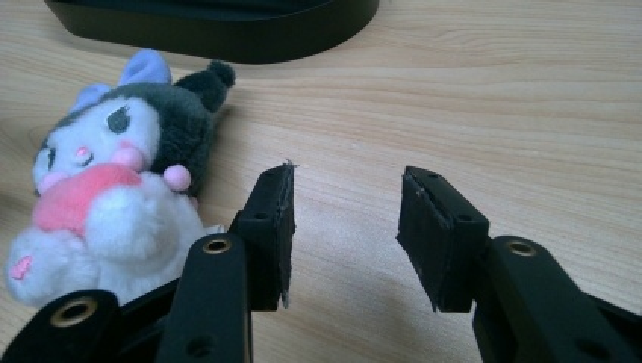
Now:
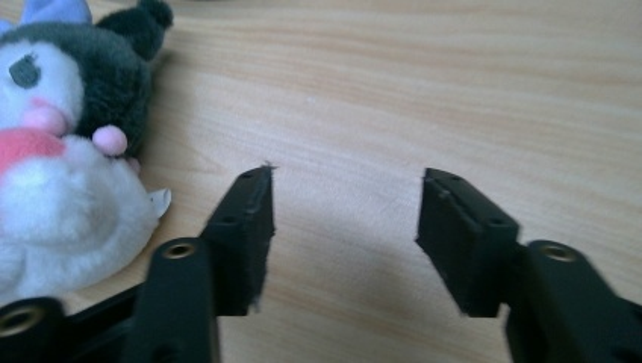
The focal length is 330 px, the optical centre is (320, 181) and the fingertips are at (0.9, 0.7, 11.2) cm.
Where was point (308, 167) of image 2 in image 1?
[352, 207]
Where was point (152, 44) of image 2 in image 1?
[217, 99]
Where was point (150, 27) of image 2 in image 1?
[216, 86]
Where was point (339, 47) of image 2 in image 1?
[382, 99]
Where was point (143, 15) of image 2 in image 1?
[211, 76]
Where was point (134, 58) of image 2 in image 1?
[202, 109]
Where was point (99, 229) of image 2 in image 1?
[162, 252]
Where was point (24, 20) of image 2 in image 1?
[122, 82]
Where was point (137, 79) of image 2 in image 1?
[203, 126]
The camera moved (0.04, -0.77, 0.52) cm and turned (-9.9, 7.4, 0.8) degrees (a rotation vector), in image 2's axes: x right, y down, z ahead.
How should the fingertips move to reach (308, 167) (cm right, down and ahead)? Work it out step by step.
Same point in image 1: (352, 207)
Lens distortion: small
With the camera's turn undone = (352, 207) rotated by (9.9, -7.4, -0.8) degrees = (309, 150)
Shift in y = 150 - 167 = -17 px
Pixels from centre = 150 - 181 = -31 px
Depth = (focal length * move down - pixels from centre * move ahead) / shift = (330 * (-0.77) - (-31) * 0.52) / (-17) = (-254.1 - (-16.12)) / (-17) = -237.98 / (-17) = 14.0 cm
Right of the camera = (x - centre x) * depth / focal length = (308 - 320) * 14.0 / 330 = -0.5 cm
Down from the camera = (y - centre y) * depth / focal length = (167 - 181) * 14.0 / 330 = -0.6 cm
Offset = (right, down, depth) - fingertips = (-0.5, -0.6, 14.0) - (0.9, 0.7, 11.2) = (-1.4, -1.3, 2.8) cm
Would the fingertips close on that exact spot? no
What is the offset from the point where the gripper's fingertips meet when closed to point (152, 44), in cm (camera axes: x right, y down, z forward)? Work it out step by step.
Same point in image 1: (217, 99)
Lens distortion: small
With the camera's turn undone = (217, 99) rotated by (9.9, -7.4, -0.8) degrees = (158, 31)
Shift in y = 31 - 44 = -13 px
Pixels from centre = 31 - 181 = -150 px
Depth = (focal length * move down - pixels from centre * move ahead) / shift = (330 * (-0.77) - (-150) * 0.52) / (-13) = (-254.1 - (-78)) / (-13) = -176.1 / (-13) = 13.5 cm
Right of the camera = (x - centre x) * depth / focal length = (152 - 320) * 13.5 / 330 = -6.9 cm
Down from the camera = (y - centre y) * depth / focal length = (44 - 181) * 13.5 / 330 = -5.6 cm
Offset = (right, down, depth) - fingertips = (-6.9, -5.6, 13.5) - (0.9, 0.7, 11.2) = (-7.8, -6.3, 2.3) cm
Would the fingertips close on that exact spot? no
